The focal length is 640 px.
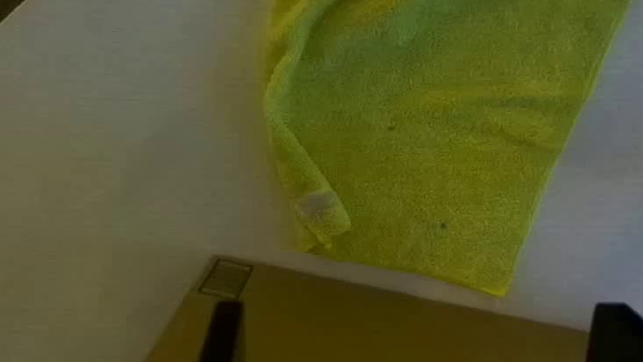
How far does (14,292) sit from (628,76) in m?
0.659

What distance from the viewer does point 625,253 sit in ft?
2.019

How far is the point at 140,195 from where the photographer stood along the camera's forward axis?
65.3 cm

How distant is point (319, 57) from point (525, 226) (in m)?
0.250

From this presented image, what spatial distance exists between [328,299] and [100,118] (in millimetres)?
286

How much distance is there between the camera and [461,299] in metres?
0.648

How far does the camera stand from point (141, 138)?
2.080 ft

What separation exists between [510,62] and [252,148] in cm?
24.6

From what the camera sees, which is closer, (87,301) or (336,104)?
(336,104)

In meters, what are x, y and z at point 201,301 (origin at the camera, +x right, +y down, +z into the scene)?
(-0.107, 0.107, 0.562)

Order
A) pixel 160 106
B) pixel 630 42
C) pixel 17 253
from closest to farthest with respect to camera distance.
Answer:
pixel 630 42 → pixel 160 106 → pixel 17 253

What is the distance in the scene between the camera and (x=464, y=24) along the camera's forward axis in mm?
568

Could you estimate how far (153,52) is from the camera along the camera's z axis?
60.8cm

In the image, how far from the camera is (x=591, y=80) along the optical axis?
57.0 centimetres

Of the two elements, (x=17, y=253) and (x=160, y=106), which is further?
(x=17, y=253)

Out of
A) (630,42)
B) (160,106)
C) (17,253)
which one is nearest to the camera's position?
(630,42)

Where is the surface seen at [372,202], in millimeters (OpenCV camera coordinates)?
(49, 21, 627)

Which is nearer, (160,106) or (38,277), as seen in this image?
(160,106)

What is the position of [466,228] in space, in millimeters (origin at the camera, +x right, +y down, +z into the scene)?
(139, 46, 625)

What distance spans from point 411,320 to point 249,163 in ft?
0.709

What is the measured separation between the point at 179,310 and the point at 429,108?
0.936 feet

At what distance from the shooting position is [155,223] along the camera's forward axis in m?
0.661

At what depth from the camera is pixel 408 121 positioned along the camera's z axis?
23.57 inches
